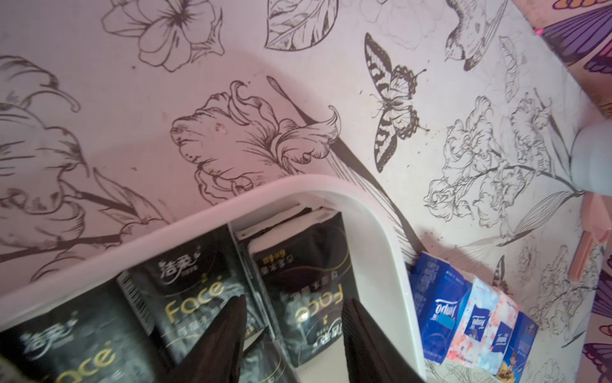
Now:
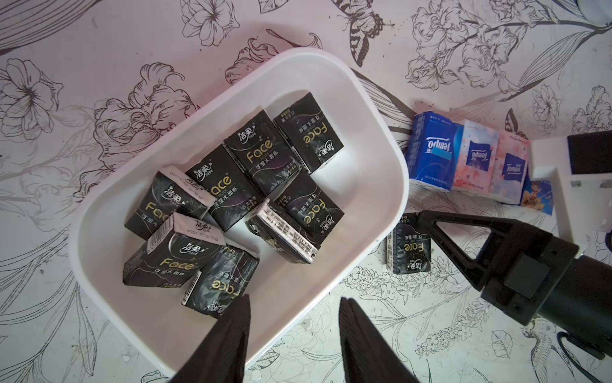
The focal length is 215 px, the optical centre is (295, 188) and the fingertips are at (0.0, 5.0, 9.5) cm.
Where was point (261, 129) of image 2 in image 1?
[211, 260]
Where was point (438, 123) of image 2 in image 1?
[452, 282]
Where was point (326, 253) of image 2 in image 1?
out of view
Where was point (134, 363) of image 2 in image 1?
out of view
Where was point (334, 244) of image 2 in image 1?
out of view
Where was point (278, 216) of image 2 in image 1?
out of view
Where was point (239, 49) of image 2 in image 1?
[212, 92]
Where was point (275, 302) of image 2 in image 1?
out of view
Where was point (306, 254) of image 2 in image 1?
out of view
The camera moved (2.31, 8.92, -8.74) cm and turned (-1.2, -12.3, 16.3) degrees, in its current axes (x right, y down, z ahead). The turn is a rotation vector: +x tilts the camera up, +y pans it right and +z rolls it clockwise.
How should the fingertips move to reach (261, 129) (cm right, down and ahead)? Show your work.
Match in image 1: (211, 260)
Lens distortion: small
With the camera's turn undone = (211, 260) rotated by (1.2, 12.3, -16.3) degrees = (282, 265)
Disparity in y = 265 − 129 = 136 px
Pixels from centre = 265 − 188 = 77 px
Depth = (focal length × move down − pixels from centre × move ahead) ÷ disparity = (215 × 8.92 − 77 × (-8.74)) ÷ 136 = (1917.8 − (-672.98)) ÷ 136 = 2590.78 ÷ 136 = 19.0 cm
Right of the camera ≈ -3.0 cm
Down from the camera ≈ -4.8 cm
Offset = (right, down, depth) − fingertips = (-3.0, -4.8, 19.0) − (0.0, 5.0, 9.5) = (-3.0, -9.8, 9.5) cm
Between the fingers? no
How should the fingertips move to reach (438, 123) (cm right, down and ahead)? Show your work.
Match in image 1: (452, 282)
Lens distortion: small
With the camera's turn undone = (452, 282) rotated by (1.2, 12.3, -16.3) degrees = (562, 232)
Disparity in x = 562 − 438 = 124 px
Pixels from centre = 562 − 295 = 267 px
Depth = (focal length × move right − pixels from centre × move ahead) ÷ disparity = (215 × 2.31 − 267 × (-8.74)) ÷ 124 = (496.65 − (-2333.58)) ÷ 124 = 2830.23 ÷ 124 = 22.8 cm
Right of the camera ≈ 15.2 cm
Down from the camera ≈ -6.4 cm
Offset = (right, down, depth) − fingertips = (15.2, -6.4, 22.8) − (0.0, 5.0, 9.5) = (15.2, -11.4, 13.3) cm
Between the fingers? no
